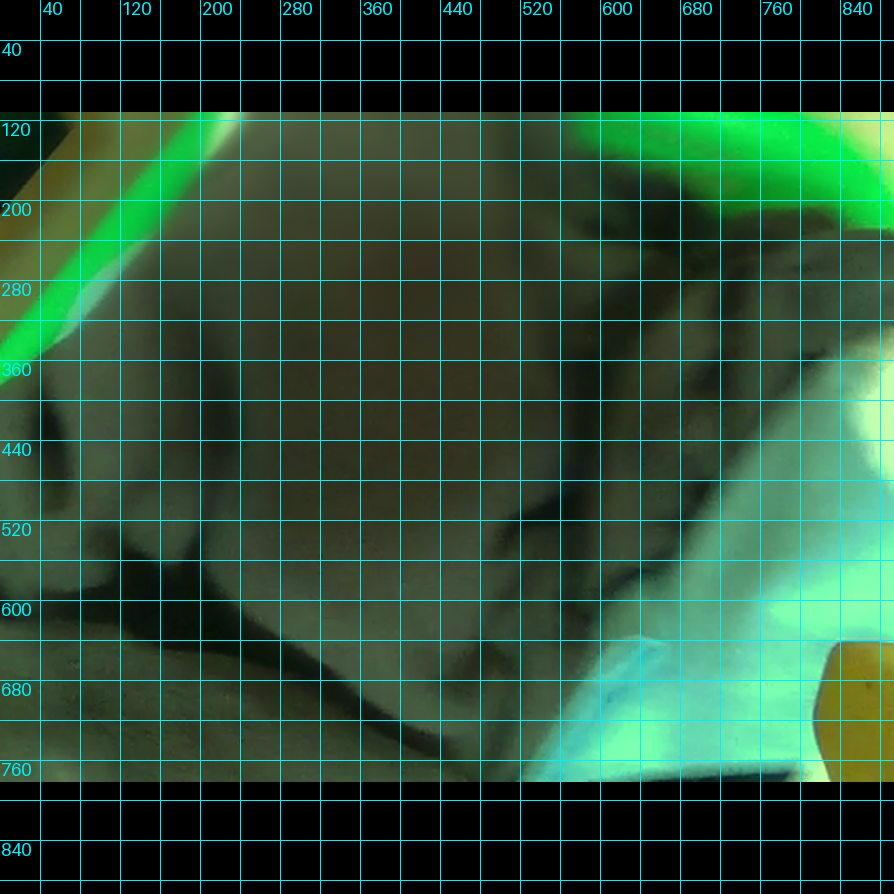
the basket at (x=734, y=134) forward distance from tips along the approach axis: 10 in
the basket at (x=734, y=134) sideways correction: right by 5 in
